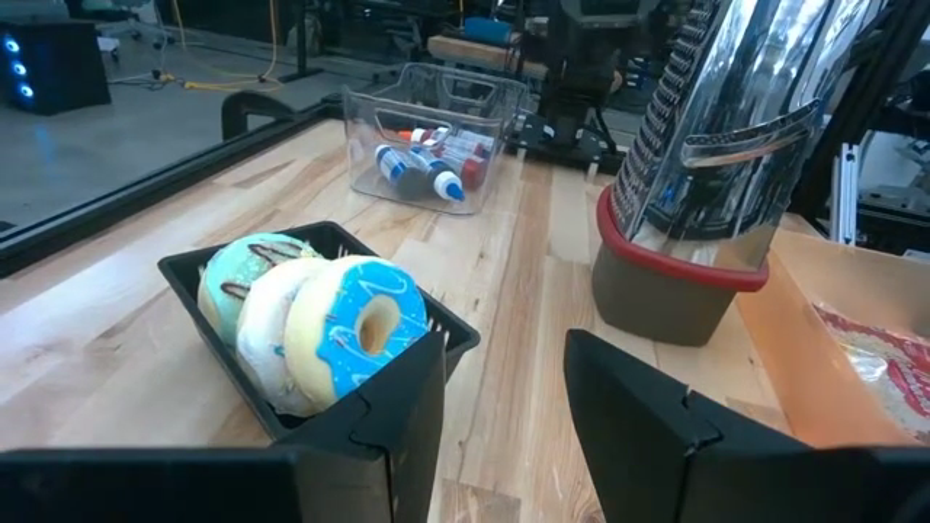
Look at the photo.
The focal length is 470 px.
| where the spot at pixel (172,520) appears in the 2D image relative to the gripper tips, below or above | Below. |
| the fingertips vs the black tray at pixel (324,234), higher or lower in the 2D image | Lower. |
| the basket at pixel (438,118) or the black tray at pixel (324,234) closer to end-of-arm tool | The black tray. |
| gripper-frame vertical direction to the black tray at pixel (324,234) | Down. |
